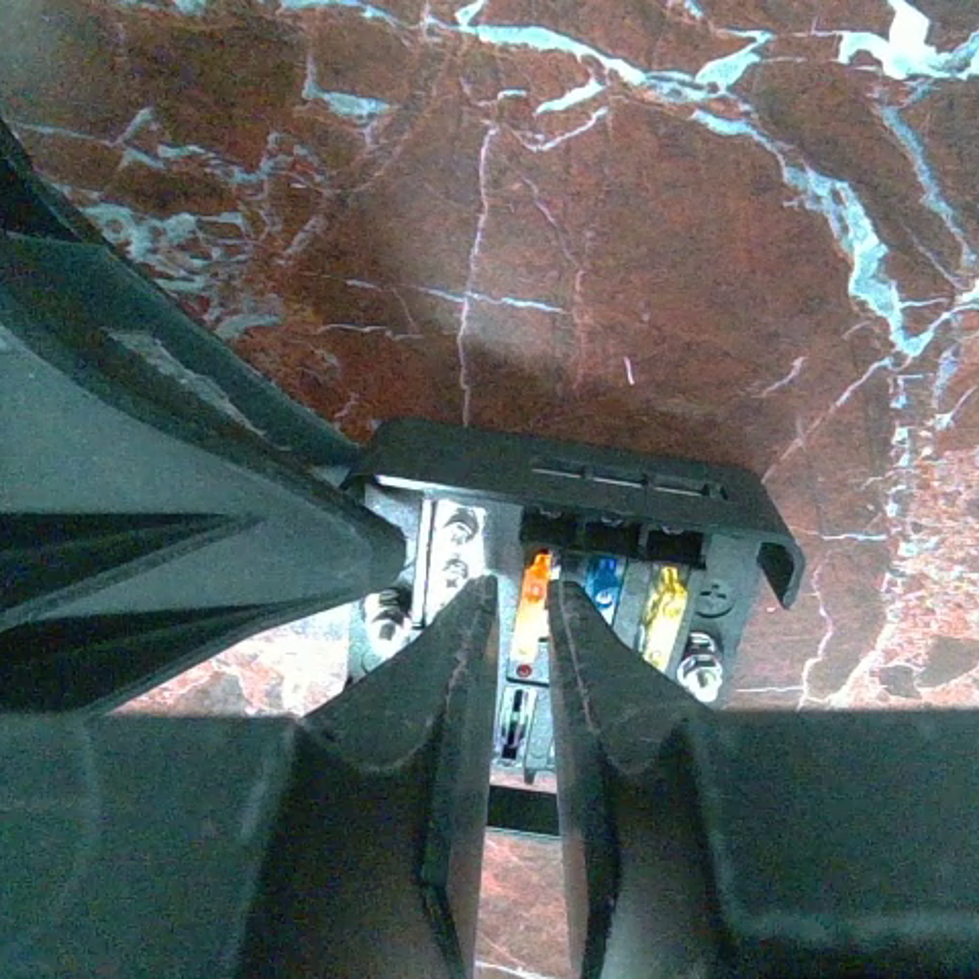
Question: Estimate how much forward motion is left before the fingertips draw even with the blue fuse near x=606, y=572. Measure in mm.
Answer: Approximately 6 millimetres.

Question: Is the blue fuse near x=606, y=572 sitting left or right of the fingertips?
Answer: Right.

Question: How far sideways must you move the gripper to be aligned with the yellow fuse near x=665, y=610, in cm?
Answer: Right by 3 centimetres.

